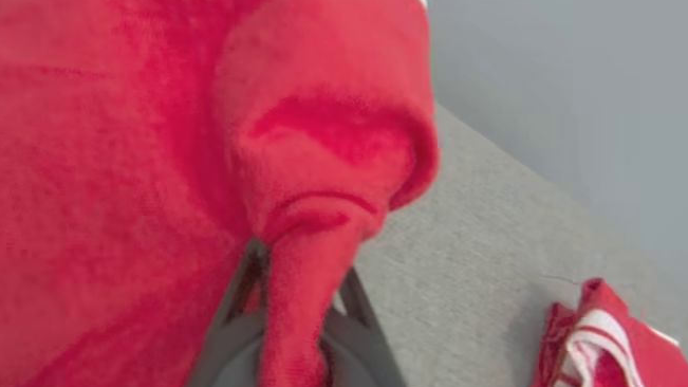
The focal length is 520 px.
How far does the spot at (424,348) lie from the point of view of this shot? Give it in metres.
Approximately 0.215 metres.
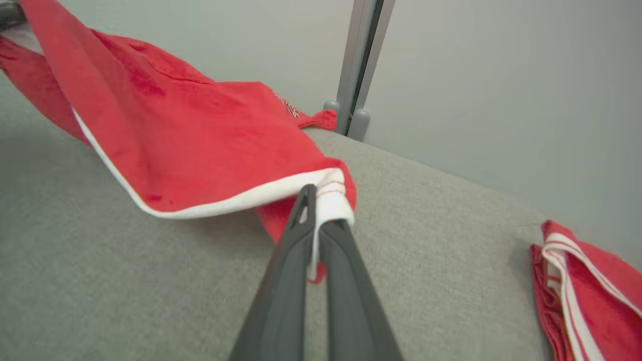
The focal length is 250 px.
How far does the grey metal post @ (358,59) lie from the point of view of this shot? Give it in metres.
Approximately 0.483 metres.
